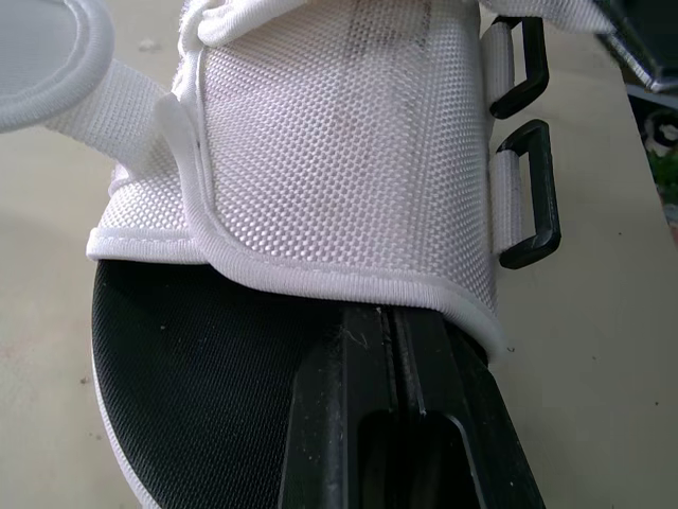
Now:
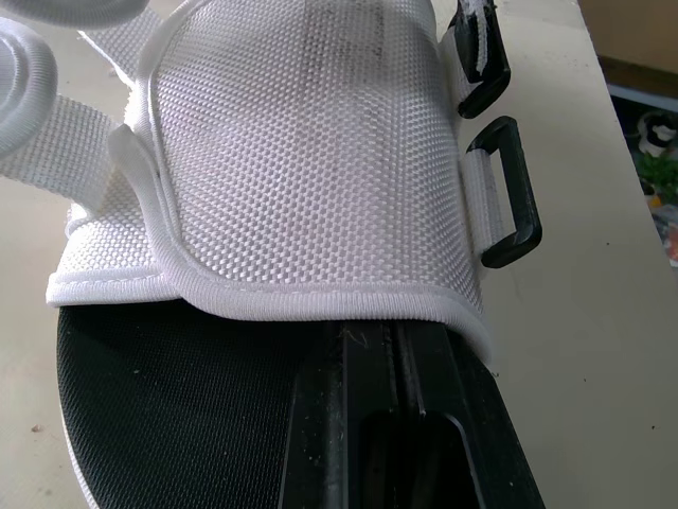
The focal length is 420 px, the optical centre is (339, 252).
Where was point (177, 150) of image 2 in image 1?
[218, 122]
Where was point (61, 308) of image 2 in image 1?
[99, 261]
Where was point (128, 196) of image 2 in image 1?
[169, 163]
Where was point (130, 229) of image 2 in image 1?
[167, 194]
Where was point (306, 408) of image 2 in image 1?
on the gripper
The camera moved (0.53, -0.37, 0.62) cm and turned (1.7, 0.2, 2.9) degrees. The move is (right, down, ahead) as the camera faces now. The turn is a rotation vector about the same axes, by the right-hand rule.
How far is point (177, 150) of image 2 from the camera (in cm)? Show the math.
Same point in image 1: (218, 122)
Lens distortion: small
Corrected for the turn = (218, 122) rotated by (-1.7, -0.2, -2.9) degrees = (211, 142)
Shift in x = 211 - 177 = 34 px
Pixels from centre = 211 - 339 = -128 px
Depth = (focal length · move right - pixels from centre · move ahead) / shift = (420 · 0.53 - (-128) · 0.62) / 34 = (222.6 - (-79.36)) / 34 = 301.96 / 34 = 8.9 cm
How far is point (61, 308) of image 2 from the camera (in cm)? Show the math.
Same point in image 1: (99, 261)
Lens distortion: small
Corrected for the turn = (99, 261) rotated by (-1.7, -0.2, -2.9) degrees = (98, 286)
Shift in x = 98 - 61 = 37 px
Pixels from centre = 98 - 339 = -241 px
Depth = (focal length · move right - pixels from centre · move ahead) / shift = (420 · 0.53 - (-241) · 0.62) / 37 = (222.6 - (-149.42)) / 37 = 372.02 / 37 = 10.1 cm
